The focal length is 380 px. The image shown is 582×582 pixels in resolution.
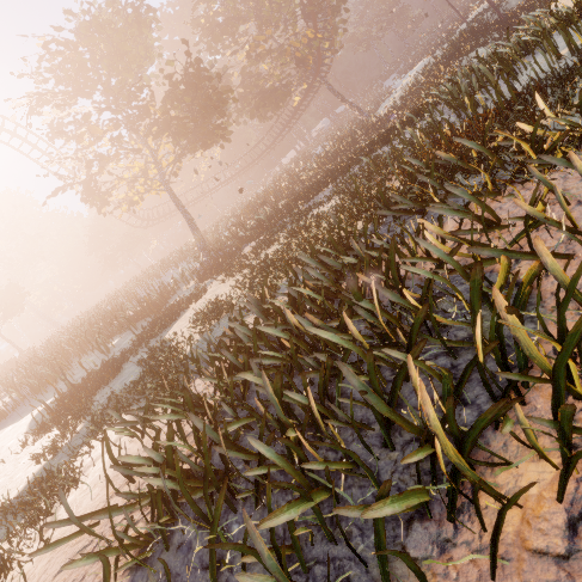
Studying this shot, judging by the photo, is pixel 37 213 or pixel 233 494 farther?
pixel 37 213

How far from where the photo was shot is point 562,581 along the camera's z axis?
1.73 metres

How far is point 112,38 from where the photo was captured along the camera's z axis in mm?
17865

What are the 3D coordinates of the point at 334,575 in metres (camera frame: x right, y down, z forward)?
(0.24, 1.64, 2.41)

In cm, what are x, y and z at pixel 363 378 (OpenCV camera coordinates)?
(58, 69, 321)

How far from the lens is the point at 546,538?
1876mm

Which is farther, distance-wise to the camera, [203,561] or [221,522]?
[221,522]

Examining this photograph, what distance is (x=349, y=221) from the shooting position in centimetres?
957

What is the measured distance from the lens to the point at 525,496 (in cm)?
207

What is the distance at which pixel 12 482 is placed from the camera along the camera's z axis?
926 centimetres

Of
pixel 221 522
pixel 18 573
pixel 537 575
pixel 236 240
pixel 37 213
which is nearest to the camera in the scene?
pixel 537 575

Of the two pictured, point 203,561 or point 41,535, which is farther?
point 41,535

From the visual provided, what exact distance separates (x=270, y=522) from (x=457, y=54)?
96.0 feet

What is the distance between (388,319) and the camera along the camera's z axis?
375 cm

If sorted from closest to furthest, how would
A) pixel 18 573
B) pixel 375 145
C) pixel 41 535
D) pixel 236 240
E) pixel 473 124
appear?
pixel 18 573
pixel 41 535
pixel 473 124
pixel 375 145
pixel 236 240

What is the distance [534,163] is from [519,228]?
1.00 metres

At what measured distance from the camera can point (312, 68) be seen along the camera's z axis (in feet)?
114

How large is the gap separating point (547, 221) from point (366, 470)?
8.32 ft

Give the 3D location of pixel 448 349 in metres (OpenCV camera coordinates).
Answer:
(1.24, 0.44, 3.16)

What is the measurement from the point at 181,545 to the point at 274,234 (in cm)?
1354

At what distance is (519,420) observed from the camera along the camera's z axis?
1997 millimetres

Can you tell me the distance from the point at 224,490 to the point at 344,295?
1922mm

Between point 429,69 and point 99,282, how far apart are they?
238 ft
